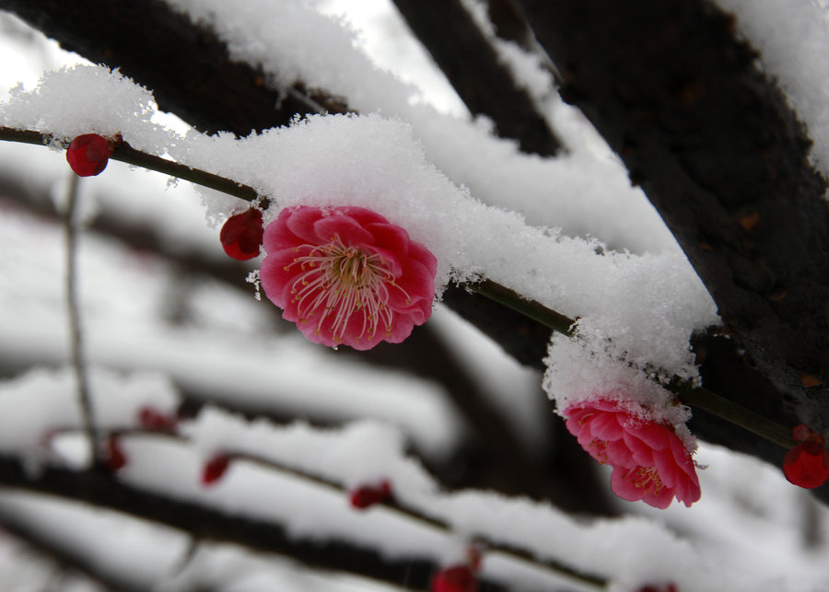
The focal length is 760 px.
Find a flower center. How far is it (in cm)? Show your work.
Position in the image: (343, 287)
Edges: (291, 262), (392, 313)
Apparent size = sqrt((392 - 291)^2 + (313 - 262)^2) = 113 px
Actual size ≈ 1.7 cm
Distance = focal length * actual size / apparent size = 760 * 1.7 / 113 = 11.4 cm
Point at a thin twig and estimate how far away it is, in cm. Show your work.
Position in the image: (77, 322)
Edges: (72, 173), (94, 463)
Apparent size = sqrt((94 - 72)^2 + (463 - 173)^2) = 291 px
Actual size ≈ 6.0 cm
Distance = focal length * actual size / apparent size = 760 * 6.0 / 291 = 15.7 cm
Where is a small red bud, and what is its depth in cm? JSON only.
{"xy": [242, 235], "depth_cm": 9.9}
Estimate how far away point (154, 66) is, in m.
0.123
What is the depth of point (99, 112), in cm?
9.6
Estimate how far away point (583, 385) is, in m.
0.101
